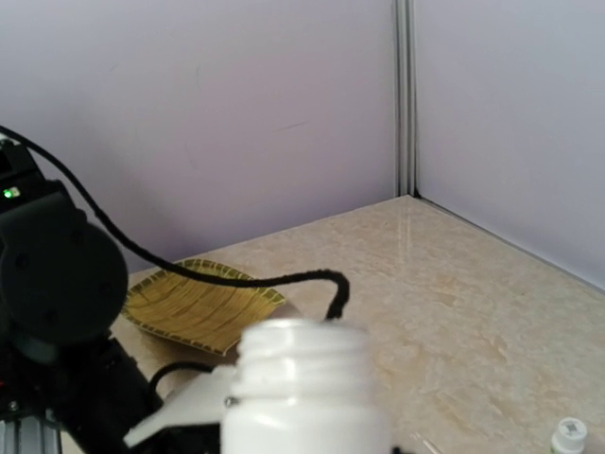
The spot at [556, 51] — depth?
The camera is 62.8 cm from the spot at [556, 51].
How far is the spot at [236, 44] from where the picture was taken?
Maybe 77.9 cm.
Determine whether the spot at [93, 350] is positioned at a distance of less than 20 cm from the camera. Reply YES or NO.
NO
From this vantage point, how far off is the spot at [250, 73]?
It's about 80.8 cm away.
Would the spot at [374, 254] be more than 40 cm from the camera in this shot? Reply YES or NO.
YES
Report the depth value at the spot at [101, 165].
74.9 cm, roughly.
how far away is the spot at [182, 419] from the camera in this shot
Its depth is about 22.2 cm.
